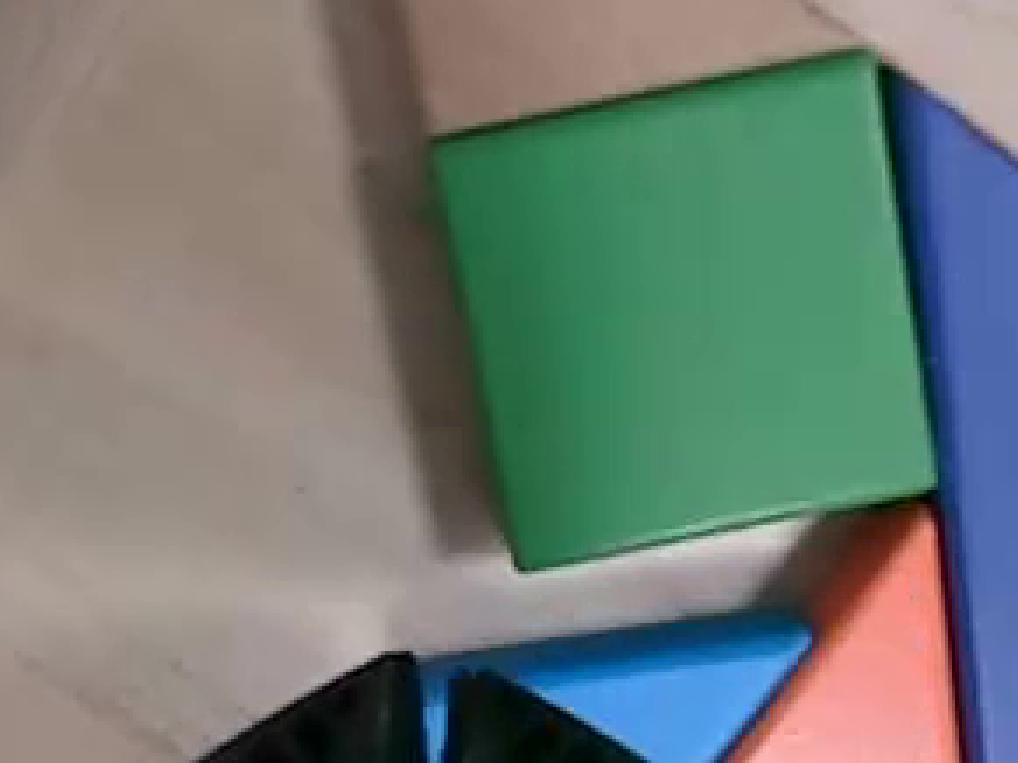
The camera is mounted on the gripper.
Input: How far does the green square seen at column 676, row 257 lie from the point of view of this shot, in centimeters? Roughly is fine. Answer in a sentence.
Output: In camera coordinates, the green square seen at column 676, row 257 has a depth of 12 cm.
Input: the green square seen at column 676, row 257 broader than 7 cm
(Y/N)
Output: N
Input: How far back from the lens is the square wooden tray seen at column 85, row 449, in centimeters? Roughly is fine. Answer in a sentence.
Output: The square wooden tray seen at column 85, row 449 is at a depth of 13 cm.
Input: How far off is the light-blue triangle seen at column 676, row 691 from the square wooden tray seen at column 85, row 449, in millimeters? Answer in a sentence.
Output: The straight-line distance between the square wooden tray seen at column 85, row 449 and the light-blue triangle seen at column 676, row 691 is 53 mm.
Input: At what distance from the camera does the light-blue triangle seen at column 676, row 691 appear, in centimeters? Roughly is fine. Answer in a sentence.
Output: In camera coordinates, the light-blue triangle seen at column 676, row 691 has a depth of 13 cm.
